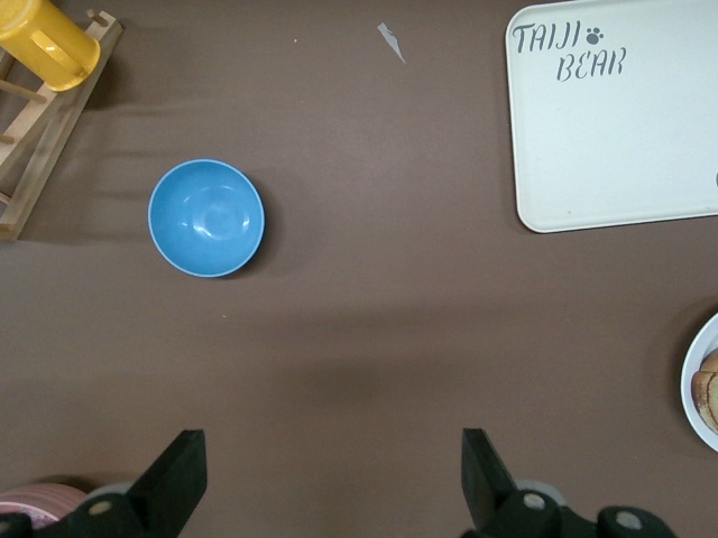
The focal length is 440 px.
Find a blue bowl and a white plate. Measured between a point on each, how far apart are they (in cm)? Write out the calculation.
Blue bowl: pixel (205, 215), depth ≈ 53.3 cm
White plate: pixel (701, 346), depth ≈ 52.8 cm
Offset across the image ≈ 62.9 cm
Depth offset = 53.3 - 52.8 = 0.5 cm
Straight-line distance = √(offset across the image² + depth offset²) = √(62.9² + 0.5²) = 62.9 cm
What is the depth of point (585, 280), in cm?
54.4
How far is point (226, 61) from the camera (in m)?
0.52
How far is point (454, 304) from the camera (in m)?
0.55
